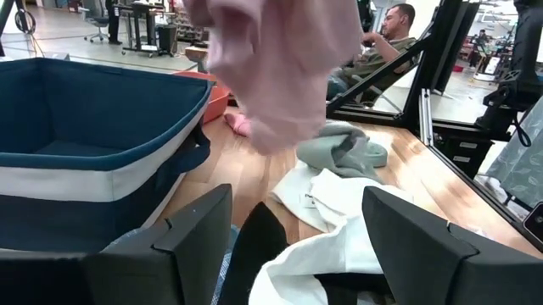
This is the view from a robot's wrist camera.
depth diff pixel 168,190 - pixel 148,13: -323.7 centimetres.
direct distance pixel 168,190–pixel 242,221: 9.7 centimetres.
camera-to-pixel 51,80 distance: 42.7 centimetres.
